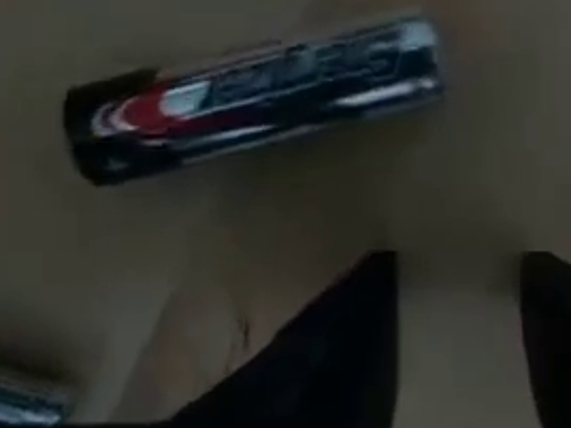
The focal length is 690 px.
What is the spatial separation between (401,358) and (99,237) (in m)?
0.052

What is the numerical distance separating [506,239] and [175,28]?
0.193 feet

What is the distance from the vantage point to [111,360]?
119mm

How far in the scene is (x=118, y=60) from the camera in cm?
10.2

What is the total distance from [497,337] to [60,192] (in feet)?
0.237

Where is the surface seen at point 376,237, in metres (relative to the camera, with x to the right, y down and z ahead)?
(0.014, 0.004, 0.108)

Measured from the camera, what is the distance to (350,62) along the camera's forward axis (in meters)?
0.089

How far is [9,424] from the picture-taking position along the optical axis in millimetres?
113

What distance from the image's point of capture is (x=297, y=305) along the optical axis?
4.44 inches

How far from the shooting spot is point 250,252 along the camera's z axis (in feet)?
0.362

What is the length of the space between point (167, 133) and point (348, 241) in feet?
0.106

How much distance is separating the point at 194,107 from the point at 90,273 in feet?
0.116

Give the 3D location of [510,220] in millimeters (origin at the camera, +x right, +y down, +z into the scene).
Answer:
(35, 1, 105)

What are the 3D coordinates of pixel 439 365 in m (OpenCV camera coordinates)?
(0.026, 0.025, 0.115)

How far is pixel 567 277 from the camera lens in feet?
0.293

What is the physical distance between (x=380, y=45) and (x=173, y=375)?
0.064 m

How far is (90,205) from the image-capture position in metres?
0.110

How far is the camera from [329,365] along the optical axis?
2.72 inches
